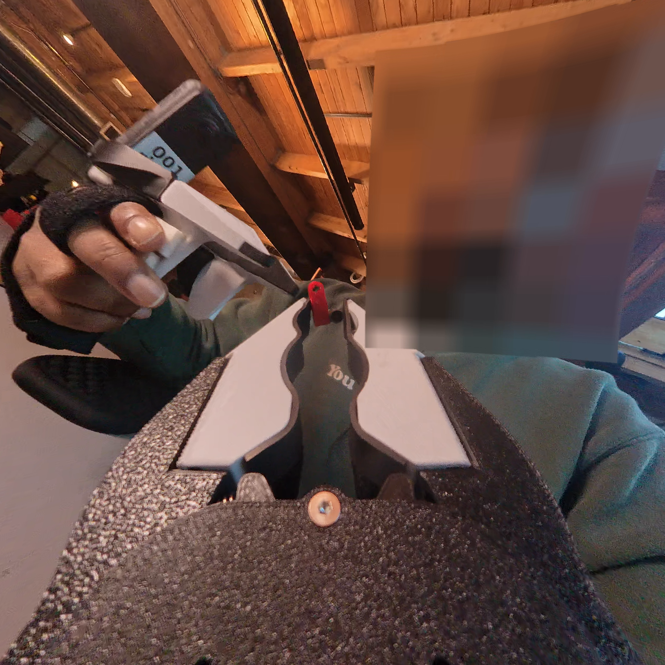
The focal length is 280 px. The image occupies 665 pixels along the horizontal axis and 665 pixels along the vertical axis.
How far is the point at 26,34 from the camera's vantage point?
4016 mm

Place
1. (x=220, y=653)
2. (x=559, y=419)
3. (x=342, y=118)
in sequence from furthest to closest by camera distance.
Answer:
(x=342, y=118) > (x=559, y=419) > (x=220, y=653)

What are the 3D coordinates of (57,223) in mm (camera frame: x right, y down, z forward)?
(-123, -49, 125)

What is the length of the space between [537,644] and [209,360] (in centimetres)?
41.4

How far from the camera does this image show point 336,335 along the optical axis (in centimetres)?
34.7

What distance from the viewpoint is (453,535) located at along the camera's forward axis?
4.9cm

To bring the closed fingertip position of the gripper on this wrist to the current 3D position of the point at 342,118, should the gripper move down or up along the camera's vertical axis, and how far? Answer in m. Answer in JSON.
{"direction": "up", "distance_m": 2.428}

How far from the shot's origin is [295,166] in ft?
13.106

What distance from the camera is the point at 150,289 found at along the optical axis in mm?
133

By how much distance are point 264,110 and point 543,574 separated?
4.865 metres

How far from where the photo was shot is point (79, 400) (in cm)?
25.4

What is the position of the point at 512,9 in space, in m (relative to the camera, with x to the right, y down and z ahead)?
(1.143, -2.055, 1.773)

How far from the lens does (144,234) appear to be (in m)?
0.132

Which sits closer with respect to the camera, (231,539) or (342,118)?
(231,539)

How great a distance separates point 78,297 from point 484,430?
0.205 meters

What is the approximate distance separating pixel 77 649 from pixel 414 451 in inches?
2.47

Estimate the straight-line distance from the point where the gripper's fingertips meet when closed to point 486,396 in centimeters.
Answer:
21.0

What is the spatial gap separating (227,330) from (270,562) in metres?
0.394

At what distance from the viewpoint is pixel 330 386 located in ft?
0.994

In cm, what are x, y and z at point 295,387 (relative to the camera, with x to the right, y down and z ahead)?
(-4.1, 6.2, 31.3)

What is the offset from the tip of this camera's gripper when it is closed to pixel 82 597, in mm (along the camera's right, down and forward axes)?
(-40, 57, -108)

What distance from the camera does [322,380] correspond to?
0.309 metres

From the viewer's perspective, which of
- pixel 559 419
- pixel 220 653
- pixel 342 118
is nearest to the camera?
pixel 220 653

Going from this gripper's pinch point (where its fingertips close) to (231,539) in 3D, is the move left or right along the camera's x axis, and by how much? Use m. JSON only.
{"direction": "left", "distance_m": 0.017}

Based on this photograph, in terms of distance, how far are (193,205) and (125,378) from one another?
0.977ft

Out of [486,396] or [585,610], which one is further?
[486,396]

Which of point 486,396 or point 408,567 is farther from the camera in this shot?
point 486,396
